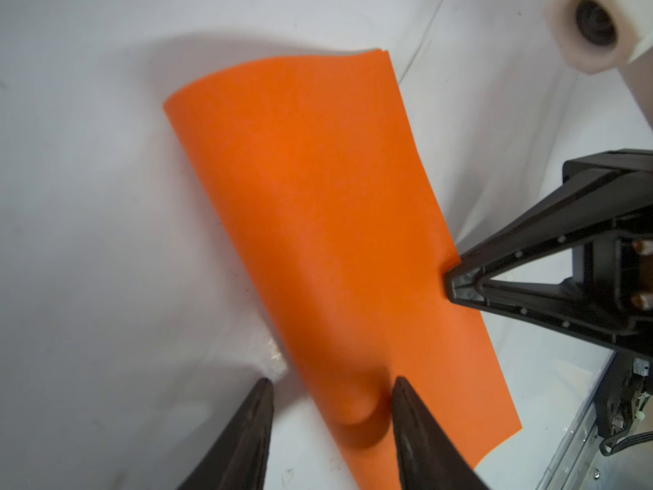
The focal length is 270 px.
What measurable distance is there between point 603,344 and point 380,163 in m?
0.114

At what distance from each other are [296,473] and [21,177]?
0.122 metres

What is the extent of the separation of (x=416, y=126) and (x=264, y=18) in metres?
0.073

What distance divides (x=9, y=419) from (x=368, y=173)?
120 mm

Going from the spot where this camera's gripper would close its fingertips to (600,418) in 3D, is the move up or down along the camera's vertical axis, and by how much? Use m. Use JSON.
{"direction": "down", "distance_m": 0.115}

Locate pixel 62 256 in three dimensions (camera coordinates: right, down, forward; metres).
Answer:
(-0.065, 0.003, 0.069)

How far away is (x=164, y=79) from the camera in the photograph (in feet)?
0.247

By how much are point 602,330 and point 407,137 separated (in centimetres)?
10.7

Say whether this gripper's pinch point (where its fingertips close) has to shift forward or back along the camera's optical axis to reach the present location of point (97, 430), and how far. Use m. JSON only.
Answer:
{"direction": "back", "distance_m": 0.018}

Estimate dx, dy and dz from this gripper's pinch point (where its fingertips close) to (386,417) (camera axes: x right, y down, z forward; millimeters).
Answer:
(22, 13, 11)

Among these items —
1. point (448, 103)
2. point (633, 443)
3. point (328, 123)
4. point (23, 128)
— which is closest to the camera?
point (23, 128)

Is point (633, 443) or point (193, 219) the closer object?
point (193, 219)

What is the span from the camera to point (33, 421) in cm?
7.1

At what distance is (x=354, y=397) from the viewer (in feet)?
0.326

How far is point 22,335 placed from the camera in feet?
0.222

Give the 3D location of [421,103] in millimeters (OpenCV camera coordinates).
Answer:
(43, -60, 122)

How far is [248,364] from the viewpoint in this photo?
3.77 inches

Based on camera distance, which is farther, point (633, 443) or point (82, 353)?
point (633, 443)

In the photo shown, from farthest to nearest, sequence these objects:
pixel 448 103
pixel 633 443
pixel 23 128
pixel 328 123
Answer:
pixel 633 443, pixel 448 103, pixel 328 123, pixel 23 128

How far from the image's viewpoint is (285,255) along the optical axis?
8.9 cm

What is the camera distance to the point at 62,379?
0.072 metres

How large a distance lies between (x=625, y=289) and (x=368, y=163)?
111mm

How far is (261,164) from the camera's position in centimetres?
8.3

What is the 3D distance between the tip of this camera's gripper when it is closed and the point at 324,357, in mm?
12

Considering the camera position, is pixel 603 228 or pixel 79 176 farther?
pixel 603 228

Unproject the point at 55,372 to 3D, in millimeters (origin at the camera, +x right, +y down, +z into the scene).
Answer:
(-68, 30, 71)

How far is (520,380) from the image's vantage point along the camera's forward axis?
0.628ft
